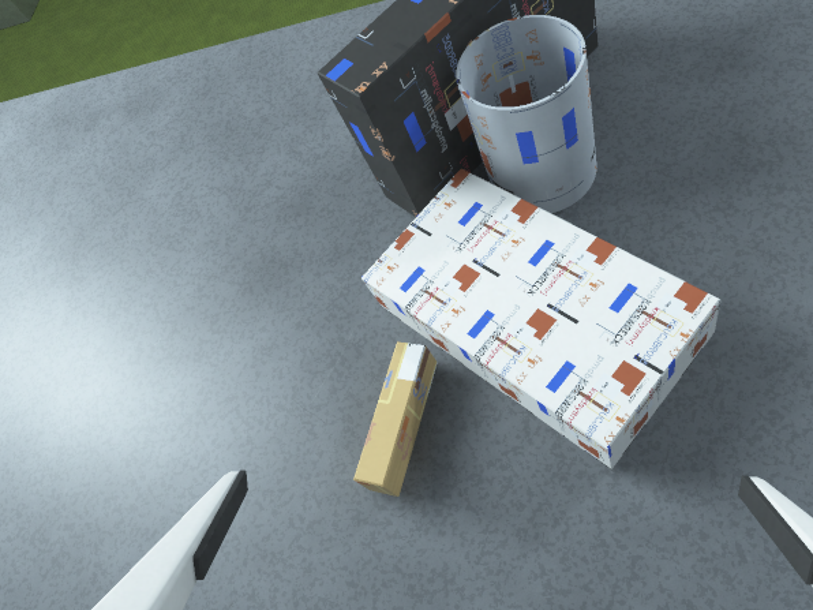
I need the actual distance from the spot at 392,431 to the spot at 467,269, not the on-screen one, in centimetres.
About 9 cm.
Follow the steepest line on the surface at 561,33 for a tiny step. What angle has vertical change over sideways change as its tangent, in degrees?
About 90°.
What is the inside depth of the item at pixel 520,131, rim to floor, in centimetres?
About 9 cm.
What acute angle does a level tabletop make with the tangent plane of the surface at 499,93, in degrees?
About 90°.
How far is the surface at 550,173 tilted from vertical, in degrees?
About 0°.
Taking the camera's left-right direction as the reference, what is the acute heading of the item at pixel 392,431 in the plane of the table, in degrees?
About 73°.
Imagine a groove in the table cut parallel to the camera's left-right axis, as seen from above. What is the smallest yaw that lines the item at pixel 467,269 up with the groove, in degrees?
About 43°.
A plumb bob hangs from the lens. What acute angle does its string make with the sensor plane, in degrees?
About 55°.
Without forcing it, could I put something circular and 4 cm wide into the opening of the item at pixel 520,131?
Yes.
